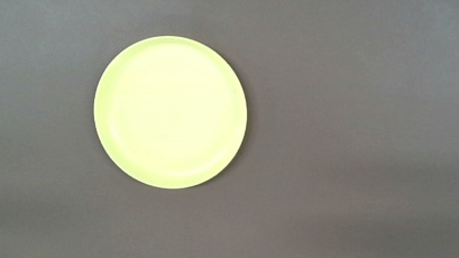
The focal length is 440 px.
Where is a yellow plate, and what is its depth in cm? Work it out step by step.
Location: (171, 106)
Edge pixels: (94, 112), (246, 112)
Size in pixels = 246 - 94 = 152 px
Physical size: about 18.5 cm
Distance from the camera = focal length * physical size / size in pixels = 440 * 18.5 / 152 = 53.6 cm
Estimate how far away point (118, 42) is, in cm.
52.6
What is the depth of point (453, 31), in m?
0.52
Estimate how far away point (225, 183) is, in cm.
55.6
